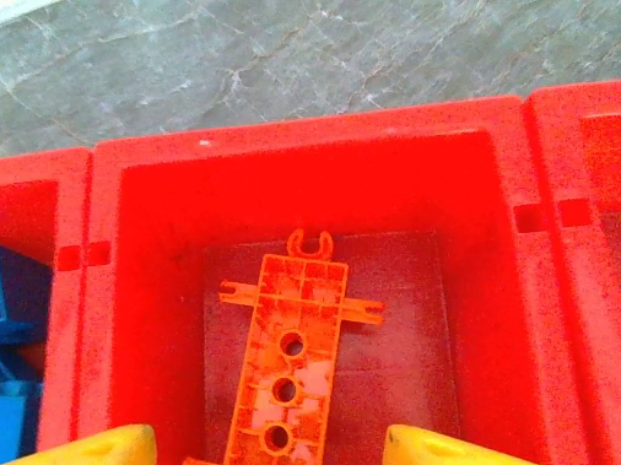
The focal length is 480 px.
the red tray at column 592, row 131 in-plane end effector correction: 84 millimetres right, 50 millimetres up.
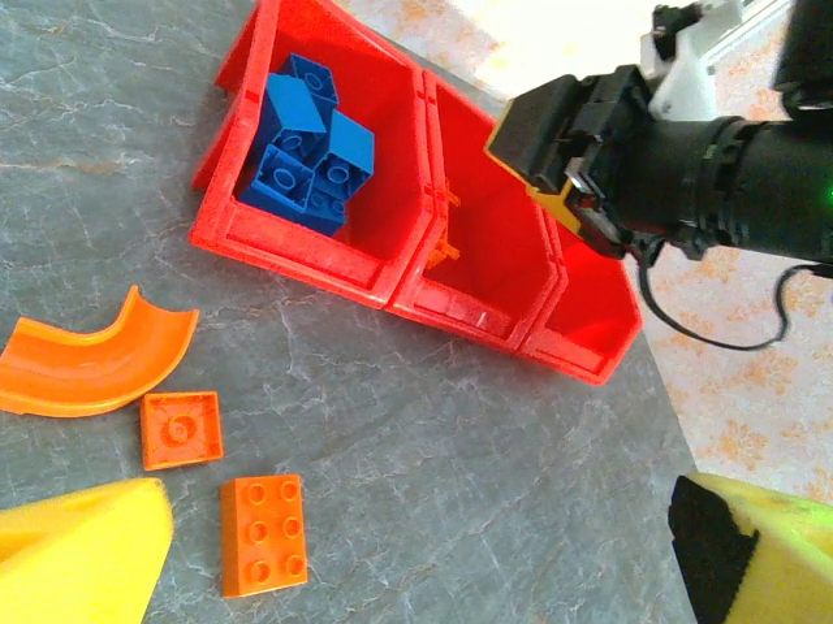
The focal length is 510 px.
the orange brick at column 262, row 516 in-plane end effector correction: 68 millimetres left, 108 millimetres down.
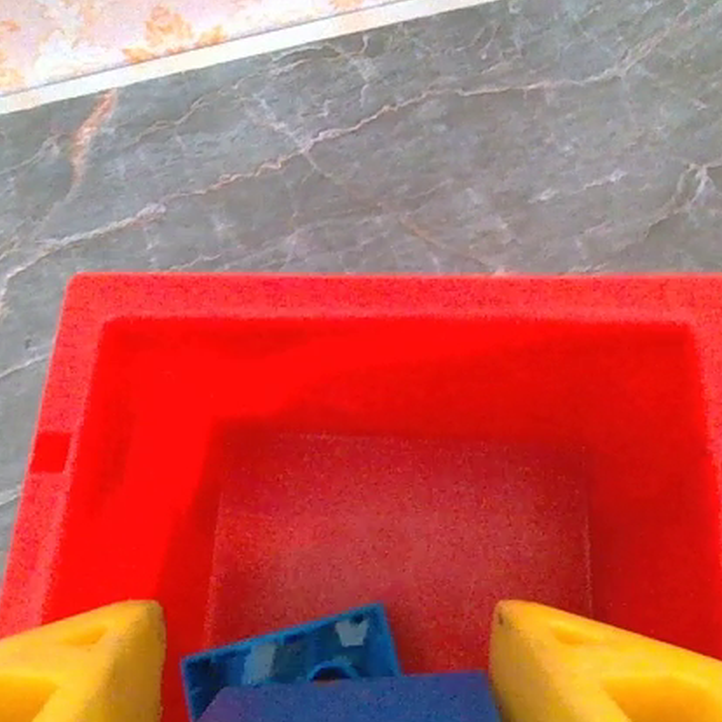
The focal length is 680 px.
the blue plastic brick at column 346, row 646 in-plane end effector correction: 4 millimetres right, 48 millimetres down.
